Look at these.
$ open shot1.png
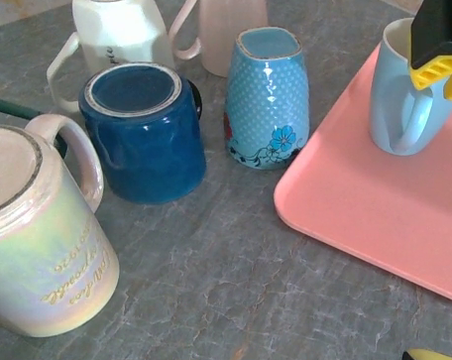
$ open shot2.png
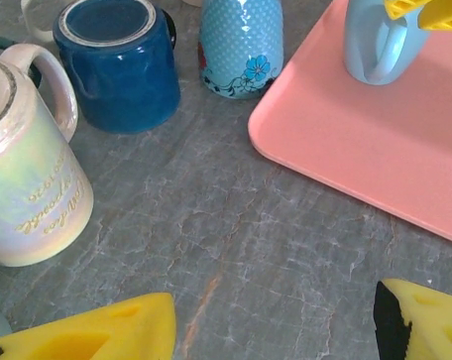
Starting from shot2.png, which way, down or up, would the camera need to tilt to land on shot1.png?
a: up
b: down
a: up

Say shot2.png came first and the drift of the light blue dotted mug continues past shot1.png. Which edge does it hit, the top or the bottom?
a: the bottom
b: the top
a: the bottom

